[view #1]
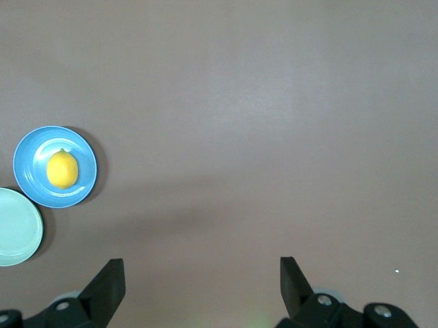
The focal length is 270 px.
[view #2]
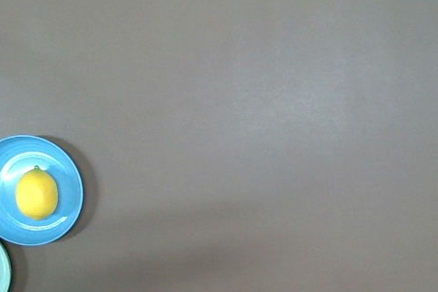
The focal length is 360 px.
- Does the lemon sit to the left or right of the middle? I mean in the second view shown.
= left
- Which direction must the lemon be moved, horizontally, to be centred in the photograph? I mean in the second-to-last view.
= right
